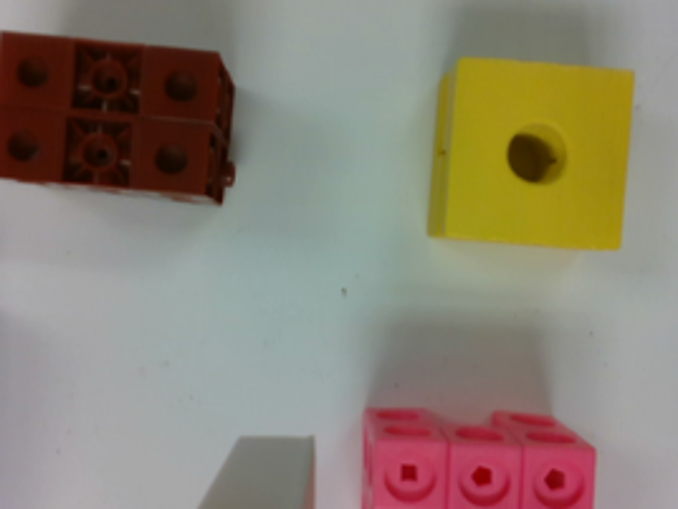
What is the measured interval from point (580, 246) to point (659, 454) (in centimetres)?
8.0

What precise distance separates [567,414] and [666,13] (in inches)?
5.12

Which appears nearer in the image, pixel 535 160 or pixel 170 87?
pixel 170 87

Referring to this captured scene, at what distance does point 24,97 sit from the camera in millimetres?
203

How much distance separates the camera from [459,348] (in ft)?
0.800

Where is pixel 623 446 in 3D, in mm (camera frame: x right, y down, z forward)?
(90, 61, 246)

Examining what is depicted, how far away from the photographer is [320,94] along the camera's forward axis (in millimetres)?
242

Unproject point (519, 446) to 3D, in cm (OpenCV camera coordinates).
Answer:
(4.8, 5.1, 20.5)

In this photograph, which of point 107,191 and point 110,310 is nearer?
point 107,191

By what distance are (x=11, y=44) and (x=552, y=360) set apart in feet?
0.592

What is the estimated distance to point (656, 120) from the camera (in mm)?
246

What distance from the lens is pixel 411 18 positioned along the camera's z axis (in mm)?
243

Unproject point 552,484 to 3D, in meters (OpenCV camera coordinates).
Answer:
(0.058, 0.063, 0.211)

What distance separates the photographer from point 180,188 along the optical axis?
0.667 ft

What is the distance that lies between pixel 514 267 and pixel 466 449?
6.6 cm

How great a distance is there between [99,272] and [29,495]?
7.1 centimetres

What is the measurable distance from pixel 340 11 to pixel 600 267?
0.115m

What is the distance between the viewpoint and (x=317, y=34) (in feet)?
0.794

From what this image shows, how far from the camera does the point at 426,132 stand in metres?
0.243

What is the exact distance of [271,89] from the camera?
242mm

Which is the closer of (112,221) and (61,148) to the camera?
(61,148)
